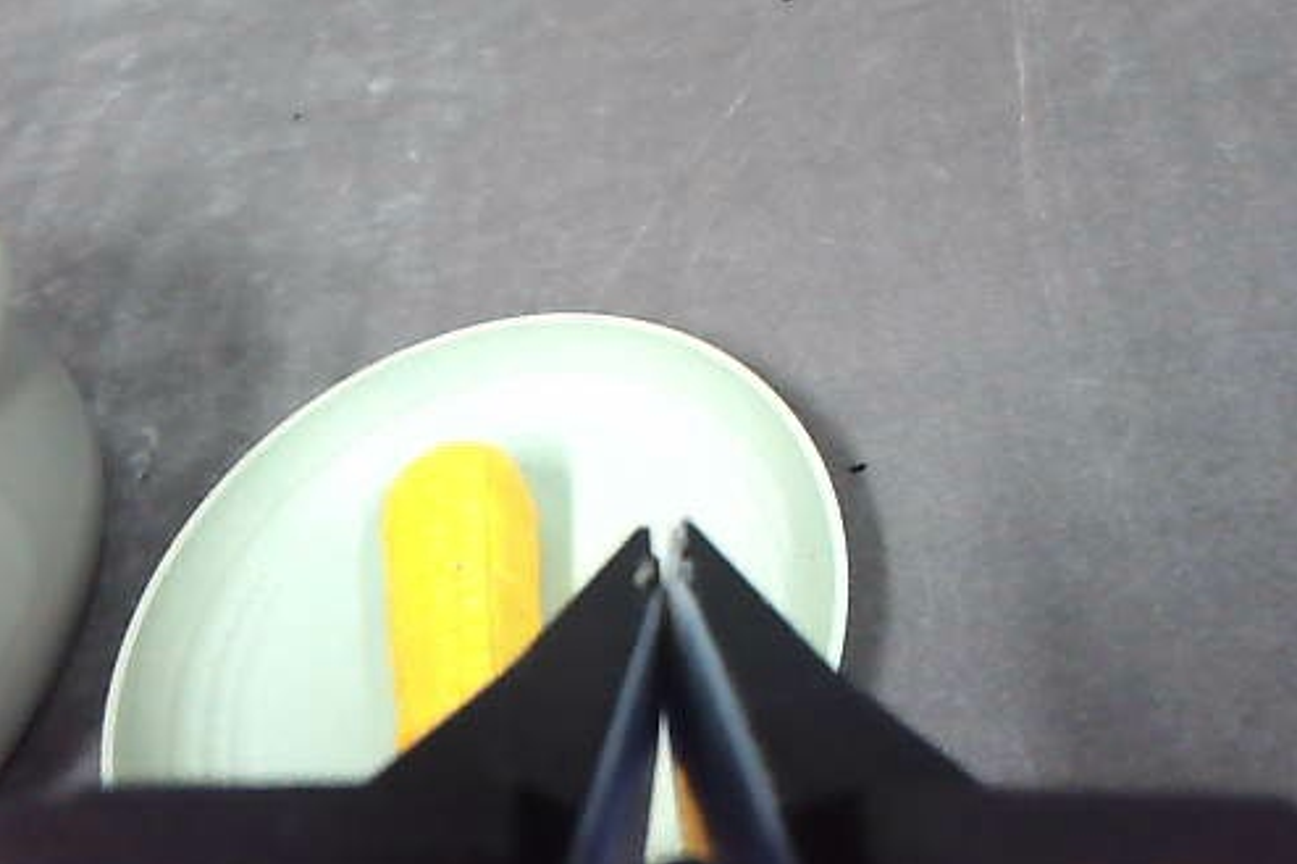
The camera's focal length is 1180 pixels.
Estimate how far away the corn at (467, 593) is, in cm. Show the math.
Actual span ≈ 4.1 cm
Edge pixels: (384, 598), (542, 590)
Span in pixels = √((542 − 384)² + (598 − 590)²) = 158 px
Depth = focal length × actual span / span in pixels = 1180 × 4.1 / 158 = 30.6 cm
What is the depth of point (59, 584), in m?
0.336
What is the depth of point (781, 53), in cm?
48.0
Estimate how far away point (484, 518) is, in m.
0.310
